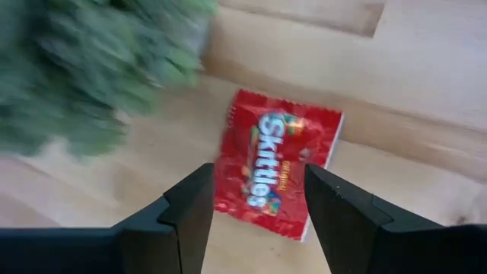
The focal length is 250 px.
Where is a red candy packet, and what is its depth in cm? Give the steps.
Position in the image: (281, 132)
Opposite edges: (256, 224), (289, 102)
Apparent size = sqrt((289 - 256)**2 + (224 - 102)**2) = 126 px
Physical size ~ 8.1 cm
Depth = focal length * physical size / apparent size = 250 * 8.1 / 126 = 16.1 cm
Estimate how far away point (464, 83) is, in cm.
12.2
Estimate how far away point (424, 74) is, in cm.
12.7
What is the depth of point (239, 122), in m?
0.159
